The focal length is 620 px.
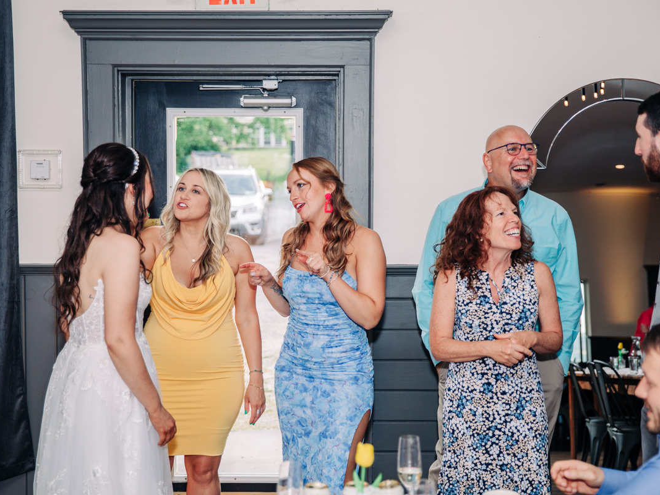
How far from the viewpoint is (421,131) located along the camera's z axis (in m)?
3.26

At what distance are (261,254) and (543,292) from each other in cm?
164

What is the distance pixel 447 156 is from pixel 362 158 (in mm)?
450

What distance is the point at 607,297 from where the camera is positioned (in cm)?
756

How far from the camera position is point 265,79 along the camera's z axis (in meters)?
3.32

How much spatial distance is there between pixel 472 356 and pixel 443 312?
191 millimetres

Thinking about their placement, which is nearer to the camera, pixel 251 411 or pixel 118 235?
pixel 118 235

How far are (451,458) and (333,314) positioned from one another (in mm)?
687

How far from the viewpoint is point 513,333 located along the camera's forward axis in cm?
214

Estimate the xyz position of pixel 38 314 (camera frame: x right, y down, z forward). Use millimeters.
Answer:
(-1509, 348, 3230)

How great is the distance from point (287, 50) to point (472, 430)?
2104 mm

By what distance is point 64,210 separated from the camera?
3.24 meters

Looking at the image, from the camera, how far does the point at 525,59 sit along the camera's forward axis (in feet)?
10.7

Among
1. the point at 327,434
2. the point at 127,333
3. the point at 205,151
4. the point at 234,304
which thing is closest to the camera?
the point at 127,333

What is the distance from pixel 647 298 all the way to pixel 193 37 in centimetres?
657

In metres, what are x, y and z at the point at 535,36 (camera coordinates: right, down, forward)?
(1.08, -1.10, 3.25)

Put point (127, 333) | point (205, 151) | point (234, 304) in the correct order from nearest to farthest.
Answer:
1. point (127, 333)
2. point (234, 304)
3. point (205, 151)

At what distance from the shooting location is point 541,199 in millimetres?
2835

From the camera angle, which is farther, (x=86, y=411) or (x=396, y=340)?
(x=396, y=340)

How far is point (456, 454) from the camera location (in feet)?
7.18

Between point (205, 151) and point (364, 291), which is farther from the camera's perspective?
point (205, 151)

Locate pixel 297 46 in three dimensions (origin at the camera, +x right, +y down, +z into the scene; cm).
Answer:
(-17, -105, 324)

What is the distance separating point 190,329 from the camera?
104 inches
